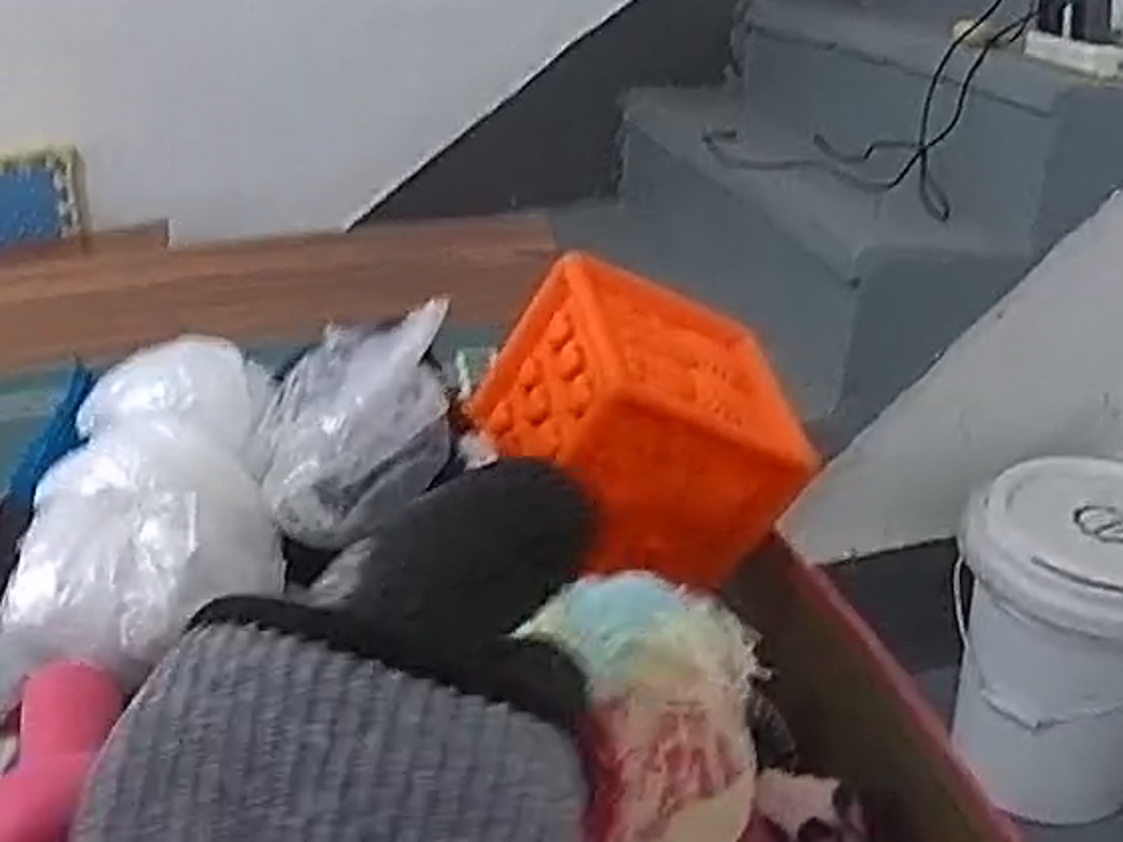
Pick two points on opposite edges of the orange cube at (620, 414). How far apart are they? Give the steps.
Physical span ≈ 7.2 cm
Edge pixels: (508, 334), (777, 526)
Span in the image = sqrt((777 - 508)^2 + (526 - 334)^2) = 330 px
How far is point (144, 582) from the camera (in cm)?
18.5
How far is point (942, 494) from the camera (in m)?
1.447
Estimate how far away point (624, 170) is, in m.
2.069
